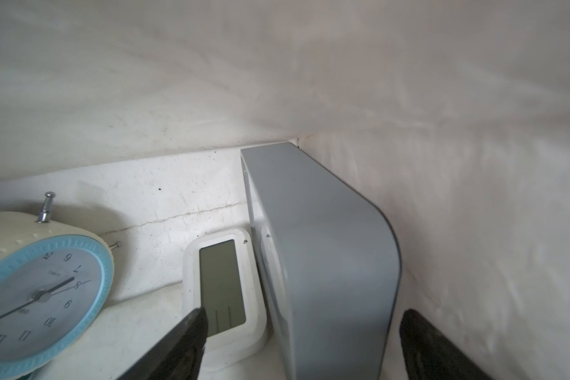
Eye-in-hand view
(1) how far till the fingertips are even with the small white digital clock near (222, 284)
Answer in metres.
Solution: 0.062 metres
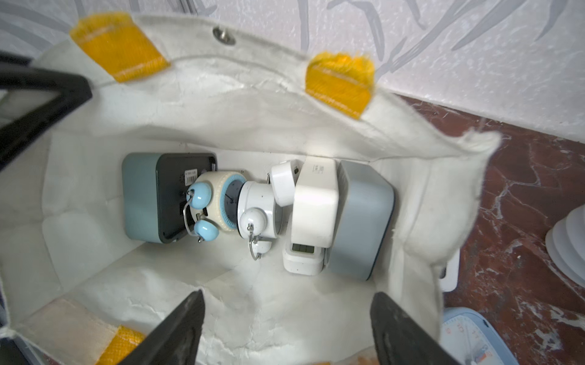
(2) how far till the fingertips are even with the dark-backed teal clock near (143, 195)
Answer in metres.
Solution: 0.128 metres
